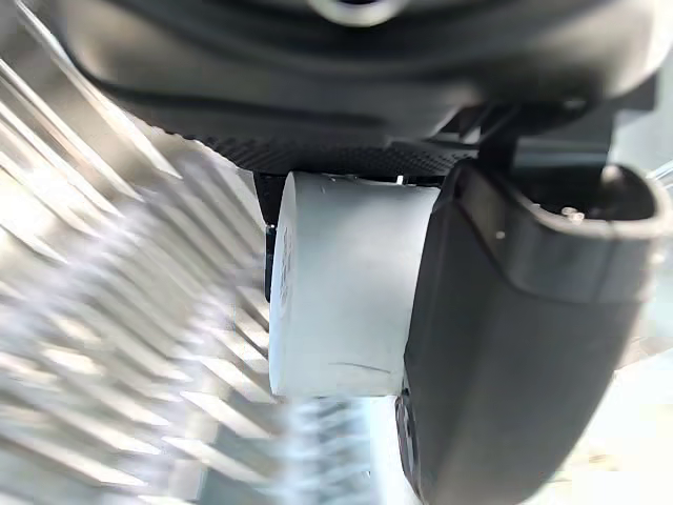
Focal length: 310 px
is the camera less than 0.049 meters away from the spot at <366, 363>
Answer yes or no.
no
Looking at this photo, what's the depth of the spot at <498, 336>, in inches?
2
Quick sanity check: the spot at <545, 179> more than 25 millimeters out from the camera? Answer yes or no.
yes
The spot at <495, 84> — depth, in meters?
0.04
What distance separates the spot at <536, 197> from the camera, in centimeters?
5
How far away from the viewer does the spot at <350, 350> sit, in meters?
0.07
